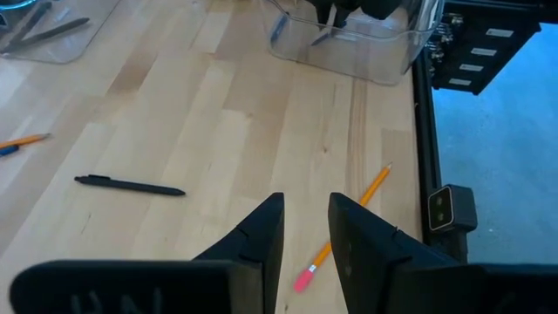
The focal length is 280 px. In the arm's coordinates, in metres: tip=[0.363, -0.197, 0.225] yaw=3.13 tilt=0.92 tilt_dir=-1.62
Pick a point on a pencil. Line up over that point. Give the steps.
Pencil: pixel (305, 278)
Going straight down, the gripper lands at: (282, 291)
Offset right in the image ≈ 0.026 m
Offset up in the image ≈ 0.012 m
Image right, in the arm's axes = (cos(yaw), sin(yaw)) = (cos(3.13), sin(3.13)) = (-1.000, 0.012)
Image up, in the arm's axes = (-sin(yaw), cos(yaw)) = (-0.012, -1.000)
Move = offset right × image right + offset up × image up = 0.026 × (-1.000, 0.012) + 0.012 × (-0.012, -1.000) = (-0.026, -0.012) m
Goal = tip + move = (0.363, -0.197) + (-0.026, -0.012) = (0.337, -0.209) m
Length of the move = √((-0.026)² + (-0.012)²) = 0.029 m
Lined up to begin with (within 0.02 m)? 0.029 ≥ 0.02, so no
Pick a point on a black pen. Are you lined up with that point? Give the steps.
Black pen: pixel (91, 180)
Going straight down, the gripper lands at: (282, 291)
Offset right in the image ≈ -0.245 m
Offset up in the image ≈ 0.129 m
Image right, in the arm's axes = (cos(yaw), sin(yaw)) = (cos(3.13), sin(3.13)) = (-1.000, 0.012)
Image up, in the arm's axes = (-sin(yaw), cos(yaw)) = (-0.012, -1.000)
Move = offset right × image right + offset up × image up = -0.245 × (-1.000, 0.012) + 0.129 × (-0.012, -1.000) = (0.243, -0.132) m
Goal = tip + move = (0.363, -0.197) + (0.243, -0.132) = (0.606, -0.329) m
Length of the move = √(0.243² + (-0.132)²) = 0.277 m
Lined up (within 0.02 m)? 0.277 ≥ 0.02, so no
